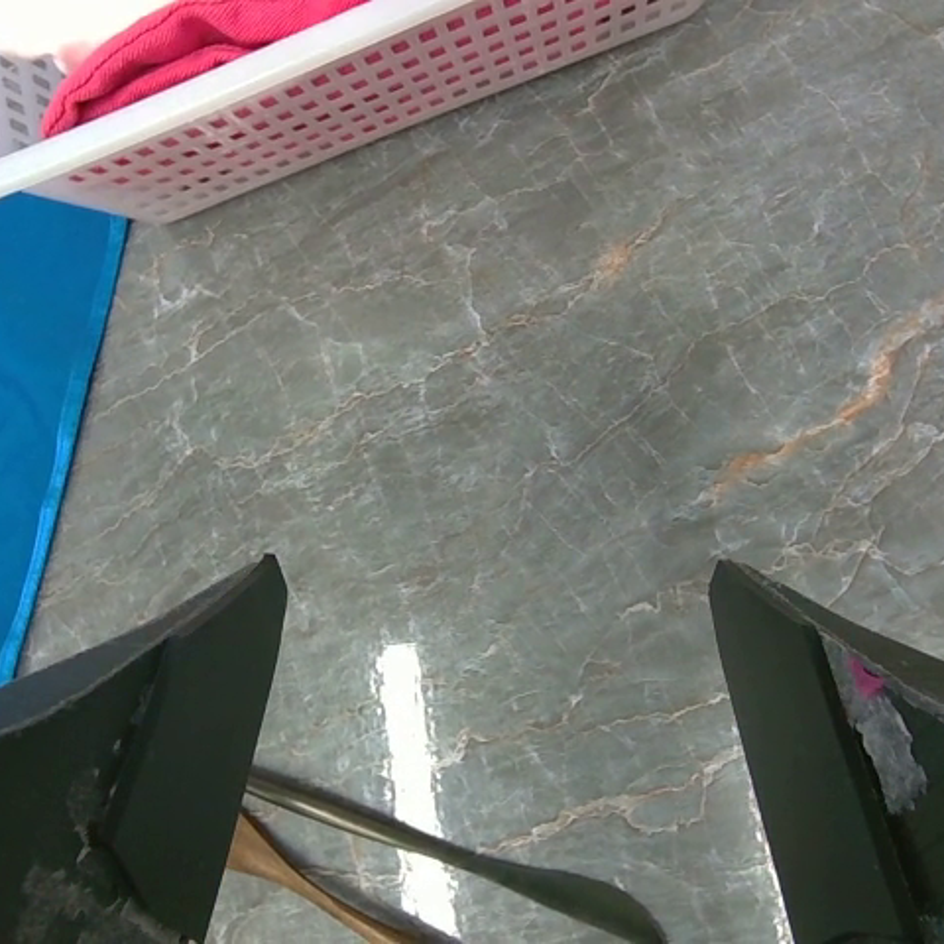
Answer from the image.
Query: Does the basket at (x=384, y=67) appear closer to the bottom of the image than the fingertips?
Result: no
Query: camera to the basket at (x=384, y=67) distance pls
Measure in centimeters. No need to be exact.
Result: ~28 centimetres
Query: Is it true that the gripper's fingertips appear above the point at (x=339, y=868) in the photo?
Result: yes
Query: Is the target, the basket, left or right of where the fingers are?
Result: left
